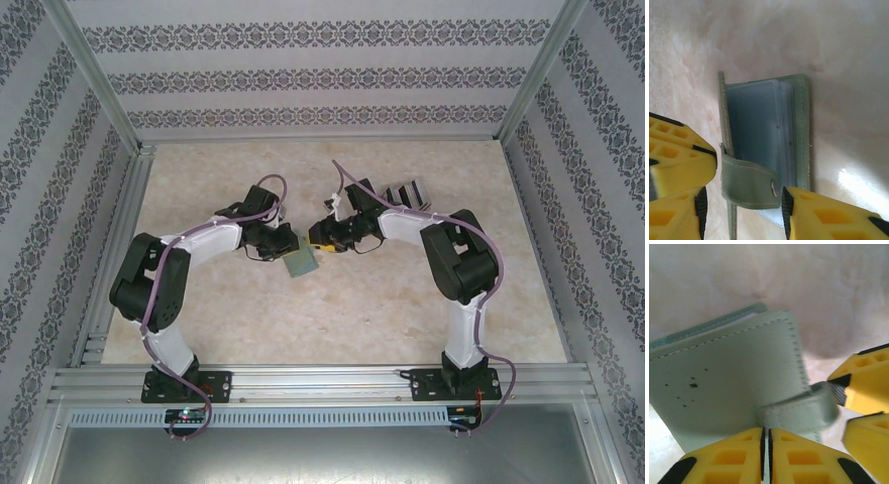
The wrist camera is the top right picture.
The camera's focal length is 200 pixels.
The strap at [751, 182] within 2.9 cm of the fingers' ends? Yes.
